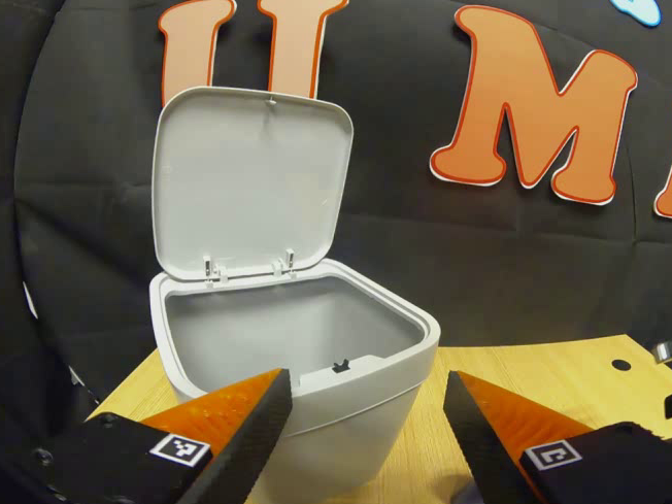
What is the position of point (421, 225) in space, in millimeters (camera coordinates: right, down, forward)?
(133, -47, 502)

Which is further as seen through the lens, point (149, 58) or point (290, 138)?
point (149, 58)

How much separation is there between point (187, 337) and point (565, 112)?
2.040 ft

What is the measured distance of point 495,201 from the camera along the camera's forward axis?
47.0 cm

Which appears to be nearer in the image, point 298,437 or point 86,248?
point 298,437

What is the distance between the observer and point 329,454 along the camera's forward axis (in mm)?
222

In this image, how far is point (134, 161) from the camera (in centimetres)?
47.9

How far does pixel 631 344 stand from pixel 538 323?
0.376 m

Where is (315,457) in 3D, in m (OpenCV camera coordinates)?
(-0.020, 0.185, 0.213)

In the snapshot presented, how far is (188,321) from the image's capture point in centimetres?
32.5

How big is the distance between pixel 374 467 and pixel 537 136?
55.6 cm

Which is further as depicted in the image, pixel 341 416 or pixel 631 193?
pixel 631 193

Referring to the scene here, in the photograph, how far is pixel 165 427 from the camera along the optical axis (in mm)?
89

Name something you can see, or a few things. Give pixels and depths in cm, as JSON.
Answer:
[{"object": "grey desktop bin", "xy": [327, 379], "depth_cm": 18.8}]

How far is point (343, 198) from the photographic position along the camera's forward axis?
486 mm

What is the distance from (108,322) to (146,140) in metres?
0.460

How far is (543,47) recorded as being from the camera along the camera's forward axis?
12.96 inches

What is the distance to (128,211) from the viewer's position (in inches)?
20.39
